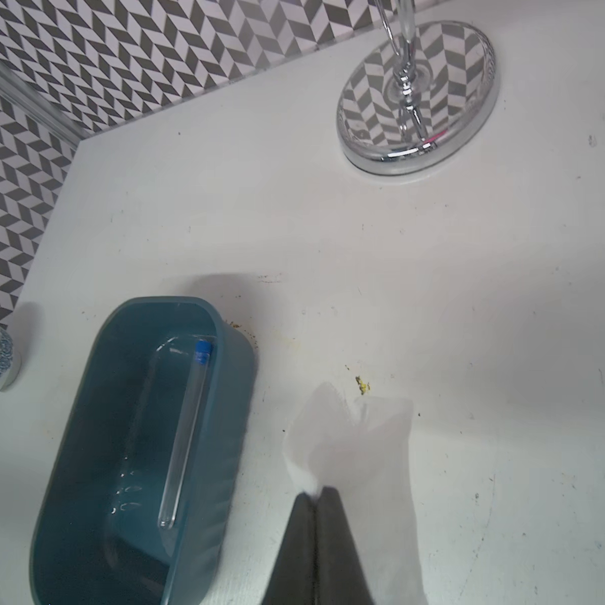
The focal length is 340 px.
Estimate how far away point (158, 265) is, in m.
0.42
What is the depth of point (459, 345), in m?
0.24
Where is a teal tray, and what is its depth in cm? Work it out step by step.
Location: (80, 419)
Opposite edges: (62, 439), (236, 478)
Size in pixels = sqrt((236 - 62)^2 + (478 - 439)^2) = 178 px
Real size: about 16.1 cm
Depth = focal length * real size / size in pixels = 340 * 16.1 / 178 = 30.8 cm
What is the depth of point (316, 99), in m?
0.40
